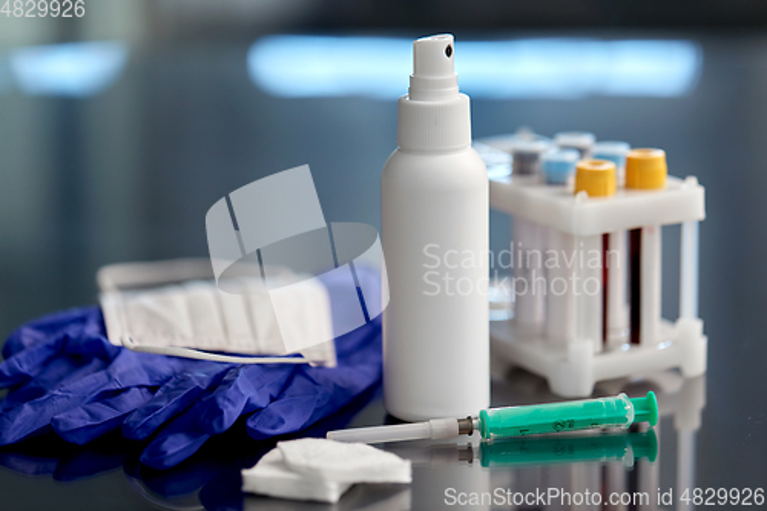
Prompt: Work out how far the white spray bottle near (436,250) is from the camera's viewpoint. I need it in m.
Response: I'd say 0.521 m.

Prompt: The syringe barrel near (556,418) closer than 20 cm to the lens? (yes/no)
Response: no

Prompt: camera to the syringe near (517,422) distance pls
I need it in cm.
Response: Somewhere near 52.1 cm.

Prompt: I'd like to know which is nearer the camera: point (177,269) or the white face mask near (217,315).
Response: I'd say the white face mask near (217,315).

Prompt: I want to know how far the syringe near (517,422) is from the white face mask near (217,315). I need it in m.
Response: approx 0.158 m

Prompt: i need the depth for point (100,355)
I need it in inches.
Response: The depth is 22.3 in.

